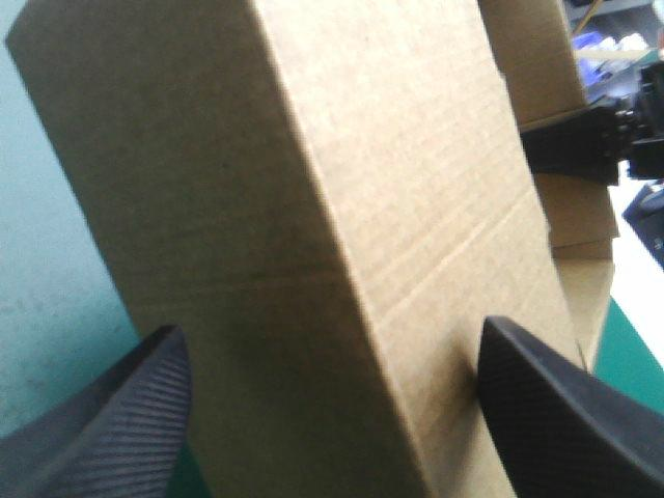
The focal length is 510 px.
Give me the in-plane correction for aiming the gripper at the board at pixel <312, 208>. Don't use digits.
Answer:
Zero centimetres to the left, then four centimetres up
